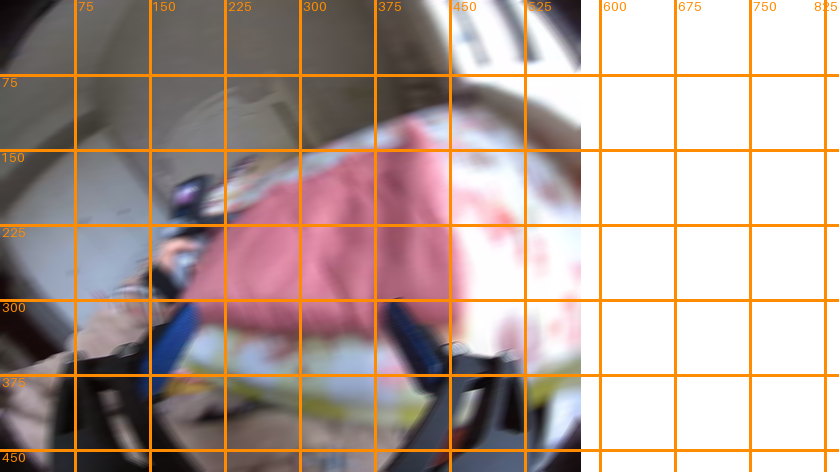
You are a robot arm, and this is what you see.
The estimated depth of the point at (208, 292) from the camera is 260mm.
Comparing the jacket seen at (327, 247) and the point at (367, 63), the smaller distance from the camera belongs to the jacket seen at (327, 247).
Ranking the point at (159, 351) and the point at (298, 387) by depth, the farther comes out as the point at (298, 387).
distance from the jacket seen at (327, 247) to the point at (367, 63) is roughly 1242mm
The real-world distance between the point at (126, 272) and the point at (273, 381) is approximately 2402mm.
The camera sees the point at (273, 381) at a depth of 201mm.
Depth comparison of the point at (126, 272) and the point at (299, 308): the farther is the point at (126, 272).
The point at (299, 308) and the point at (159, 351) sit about 139mm from each other.
